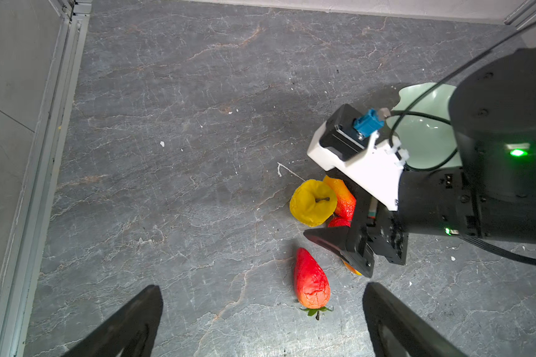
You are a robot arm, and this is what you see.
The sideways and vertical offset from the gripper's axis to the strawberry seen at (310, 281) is 6.3 centimeters right and 14.9 centimeters down.
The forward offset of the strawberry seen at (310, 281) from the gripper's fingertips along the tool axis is 13.0 centimeters.
